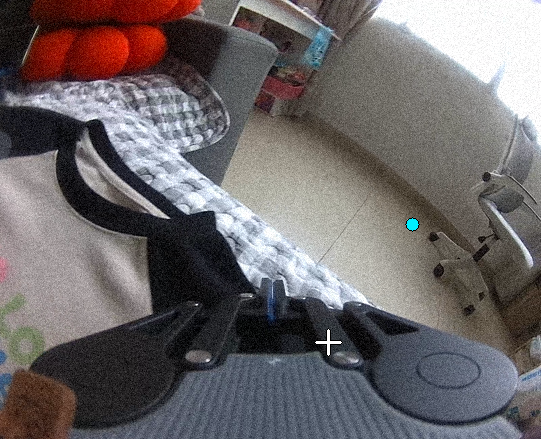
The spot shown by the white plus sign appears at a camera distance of 2.5 inches.
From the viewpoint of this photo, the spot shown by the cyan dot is 54.5 inches away.
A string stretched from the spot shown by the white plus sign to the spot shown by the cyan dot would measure 61.9 inches.
